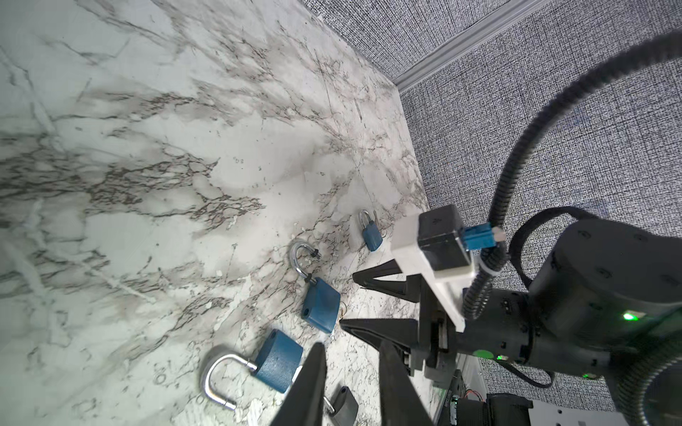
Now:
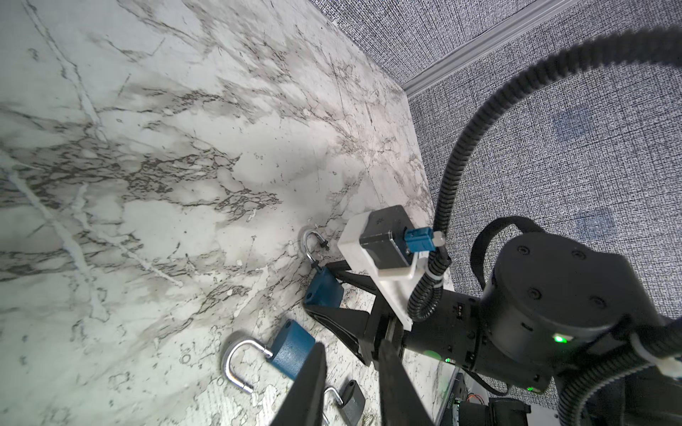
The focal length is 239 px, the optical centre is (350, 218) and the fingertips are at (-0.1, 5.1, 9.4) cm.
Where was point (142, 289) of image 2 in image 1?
[109, 308]
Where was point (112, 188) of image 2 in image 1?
[72, 202]
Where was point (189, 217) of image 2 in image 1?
[161, 229]
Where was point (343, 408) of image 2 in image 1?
[334, 416]
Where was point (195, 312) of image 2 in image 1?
[170, 329]
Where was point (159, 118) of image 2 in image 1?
[125, 124]
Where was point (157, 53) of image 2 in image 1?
[121, 55]
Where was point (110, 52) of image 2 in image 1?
[67, 55]
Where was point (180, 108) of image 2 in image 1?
[150, 113]
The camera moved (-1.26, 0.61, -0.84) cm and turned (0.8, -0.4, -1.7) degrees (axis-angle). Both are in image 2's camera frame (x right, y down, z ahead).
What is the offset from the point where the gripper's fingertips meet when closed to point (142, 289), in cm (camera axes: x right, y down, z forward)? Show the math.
In image 1: (109, 308)
Lens distortion: small
With the camera's turn undone = (109, 308) rotated by (-0.8, 0.4, 1.7) degrees = (109, 304)
Shift in x = 109 - 142 = -33 px
Pixels from centre = 109 - 350 = -241 px
Depth = (focal length * move right - pixels from centre * move ahead) / shift = (239 * (-1.26) - (-241) * (-0.84)) / (-33) = (-301.14 - 202.44) / (-33) = -503.58 / (-33) = 15.3 cm
Right of the camera: about -13.4 cm
Down from the camera: about 4.2 cm
Offset = (right, down, depth) - fingertips = (-13.4, 4.2, 15.3) - (-0.1, 5.1, 9.4) = (-13.3, -0.9, 5.9) cm
Between the fingers? no
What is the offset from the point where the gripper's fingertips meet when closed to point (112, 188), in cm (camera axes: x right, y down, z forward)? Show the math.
In image 1: (72, 202)
Lens distortion: small
With the camera's turn undone = (72, 202) rotated by (-0.8, 0.4, 1.7) degrees = (77, 197)
Shift in x = 77 - 112 = -35 px
Pixels from centre = 77 - 350 = -273 px
Depth = (focal length * move right - pixels from centre * move ahead) / shift = (239 * (-1.26) - (-273) * (-0.84)) / (-35) = (-301.14 - 229.32) / (-35) = -530.46 / (-35) = 15.2 cm
Right of the camera = (x - centre x) * depth / focal length = (112 - 350) * 15.2 / 239 = -15.1 cm
Down from the camera = (y - centre y) * depth / focal length = (188 - 218) * 15.2 / 239 = -1.9 cm
Offset = (right, down, depth) - fingertips = (-15.1, -1.9, 15.2) - (-0.1, 5.1, 9.4) = (-15.0, -7.0, 5.8) cm
Between the fingers? no
